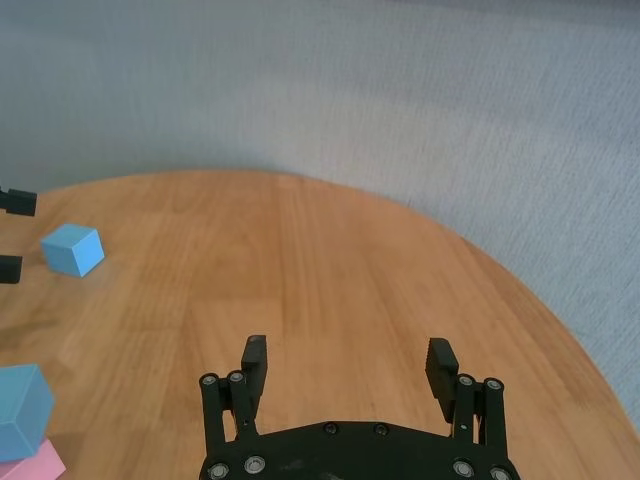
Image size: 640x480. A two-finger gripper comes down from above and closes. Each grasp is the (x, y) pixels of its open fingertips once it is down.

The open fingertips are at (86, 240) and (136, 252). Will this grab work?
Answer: No

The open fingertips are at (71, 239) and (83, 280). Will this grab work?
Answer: Yes

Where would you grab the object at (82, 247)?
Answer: [[35, 286], [111, 235]]

